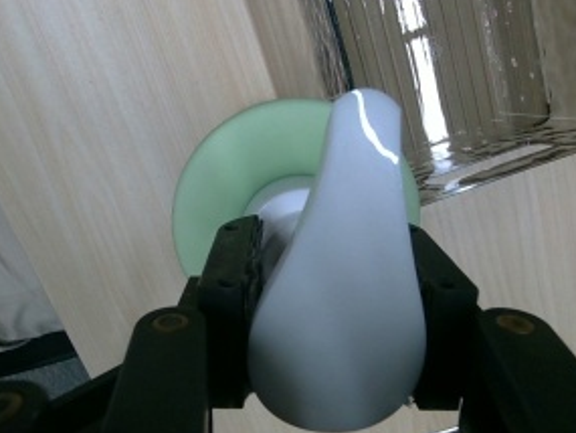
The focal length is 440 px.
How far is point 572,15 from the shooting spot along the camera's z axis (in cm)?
27.2

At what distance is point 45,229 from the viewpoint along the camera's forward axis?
0.315m

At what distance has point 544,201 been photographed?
0.338 m

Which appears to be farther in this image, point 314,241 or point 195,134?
point 195,134

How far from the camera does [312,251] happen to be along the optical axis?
76 millimetres

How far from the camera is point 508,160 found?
0.270 meters

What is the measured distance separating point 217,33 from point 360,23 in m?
0.095

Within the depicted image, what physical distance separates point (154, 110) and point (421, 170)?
19.0 cm

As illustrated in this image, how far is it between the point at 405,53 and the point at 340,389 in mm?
274

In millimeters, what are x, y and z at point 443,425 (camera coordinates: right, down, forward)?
(137, 184, 383)

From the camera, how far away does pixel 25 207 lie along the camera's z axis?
31.0 centimetres

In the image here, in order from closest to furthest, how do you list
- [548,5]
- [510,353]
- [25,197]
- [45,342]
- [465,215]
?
[510,353], [548,5], [25,197], [465,215], [45,342]

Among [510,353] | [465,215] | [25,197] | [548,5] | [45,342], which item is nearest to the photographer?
[510,353]

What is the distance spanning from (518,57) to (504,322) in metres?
0.298

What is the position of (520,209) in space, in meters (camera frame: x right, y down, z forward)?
(0.178, -0.005, 0.338)

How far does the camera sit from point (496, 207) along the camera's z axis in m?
0.336

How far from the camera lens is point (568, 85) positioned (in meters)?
0.295

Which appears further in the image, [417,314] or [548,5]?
[548,5]

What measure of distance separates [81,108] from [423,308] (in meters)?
0.285

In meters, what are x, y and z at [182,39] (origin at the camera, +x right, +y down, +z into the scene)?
(-0.069, -0.116, 0.290)

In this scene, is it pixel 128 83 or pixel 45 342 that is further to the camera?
pixel 45 342

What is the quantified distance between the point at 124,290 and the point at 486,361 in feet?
1.012

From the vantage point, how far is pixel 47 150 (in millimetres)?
301
